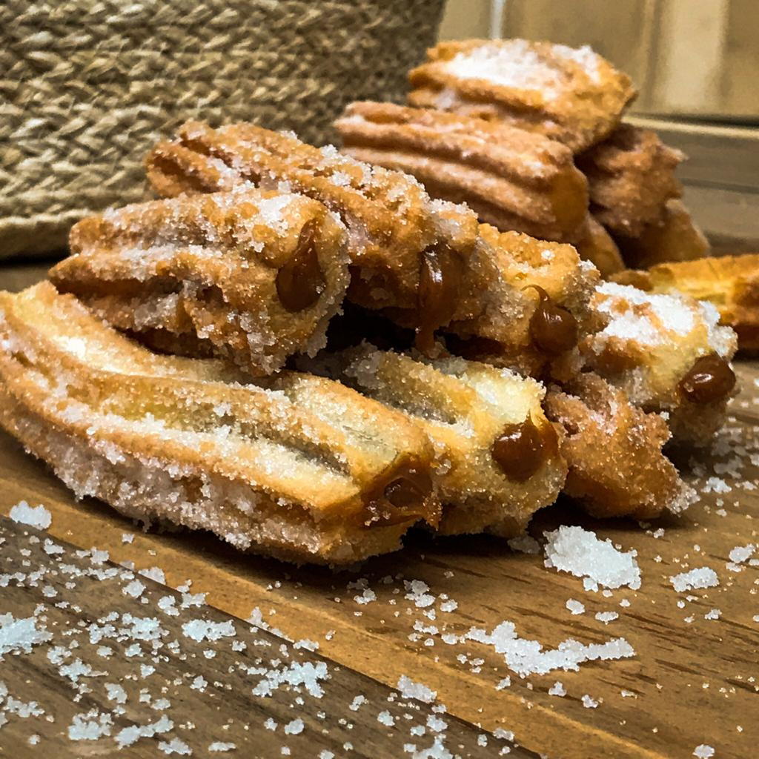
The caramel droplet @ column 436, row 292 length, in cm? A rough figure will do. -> 2
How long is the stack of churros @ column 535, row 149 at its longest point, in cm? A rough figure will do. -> 11
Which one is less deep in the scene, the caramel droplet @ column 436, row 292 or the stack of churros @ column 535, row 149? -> caramel droplet
